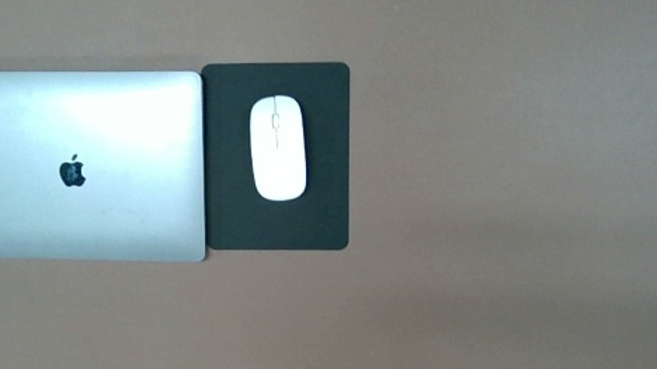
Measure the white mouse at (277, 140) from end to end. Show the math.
Actual size ≈ 11.3 cm
Edges: (274, 95), (281, 199)
Size in pixels = √((281 - 274)² + (199 - 95)²) = 104 px
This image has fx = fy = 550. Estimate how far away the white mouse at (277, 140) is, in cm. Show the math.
Distance = focal length × actual size / size in pixels = 550 × 11.3 / 104 = 59.8 cm
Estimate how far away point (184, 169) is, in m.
0.607
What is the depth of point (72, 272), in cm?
64.0
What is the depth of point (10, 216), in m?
0.627
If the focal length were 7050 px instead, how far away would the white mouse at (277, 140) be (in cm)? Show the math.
Distance = focal length × actual size / size in pixels = 7050 × 11.3 / 104 = 766.0 cm
